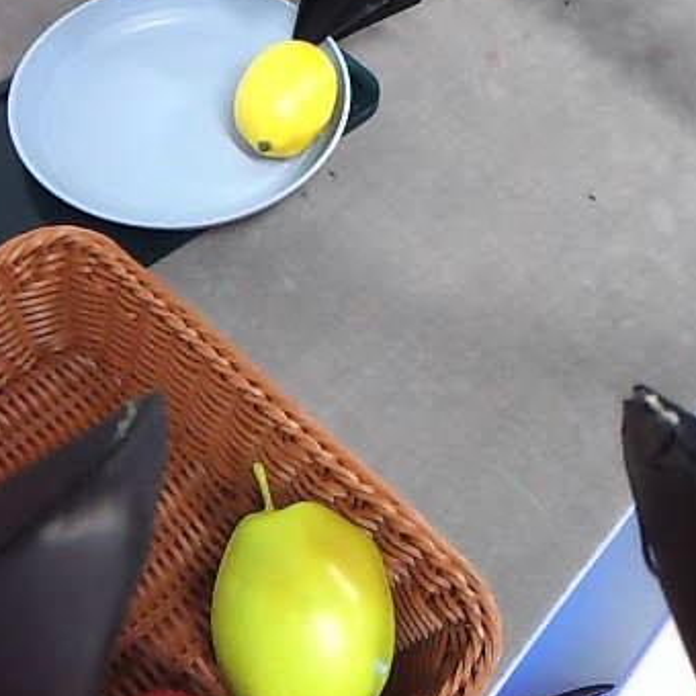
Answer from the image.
Prompt: Were the lemon dragged directly toward the gripper, would it drift left or right in this view?
Response: right

Prompt: If this image were rotated 180 degrees, which side of the lemon would the gripper be on, left or right?
Response: left

